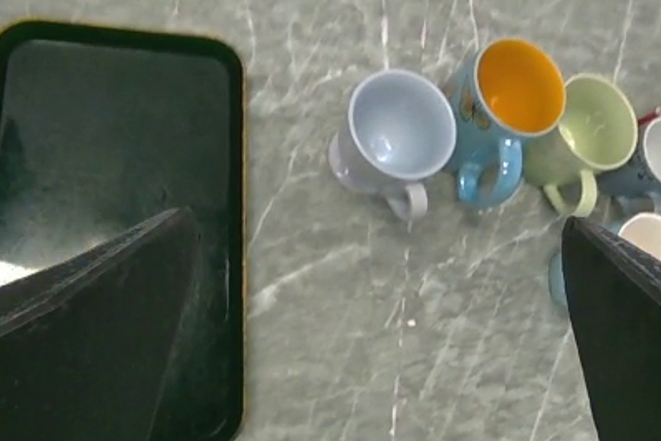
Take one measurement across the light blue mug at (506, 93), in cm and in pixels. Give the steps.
Real size ≈ 12.6 cm
Opposite edges: (457, 173), (536, 46)
Size in the image = √((536 - 457)² + (173 - 46)²) = 150 px
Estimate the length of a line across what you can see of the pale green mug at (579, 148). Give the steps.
Real size ≈ 11.8 cm
Opposite edges: (548, 198), (618, 87)
Size in the image = √((618 - 548)² + (198 - 87)²) = 131 px
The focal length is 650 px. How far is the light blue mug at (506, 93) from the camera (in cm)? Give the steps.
Distance = focal length × real size / size in the image = 650 × 12.6 / 150 = 54.6 cm
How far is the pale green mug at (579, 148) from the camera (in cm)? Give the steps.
Distance = focal length × real size / size in the image = 650 × 11.8 / 131 = 58.5 cm
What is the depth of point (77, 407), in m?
0.10
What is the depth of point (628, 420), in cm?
10.5
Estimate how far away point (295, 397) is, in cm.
48.3
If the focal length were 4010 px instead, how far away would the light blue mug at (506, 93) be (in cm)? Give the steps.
Distance = focal length × real size / size in the image = 4010 × 12.6 / 150 = 336.8 cm
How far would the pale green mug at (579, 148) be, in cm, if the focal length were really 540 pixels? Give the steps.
Distance = focal length × real size / size in the image = 540 × 11.8 / 131 = 48.6 cm
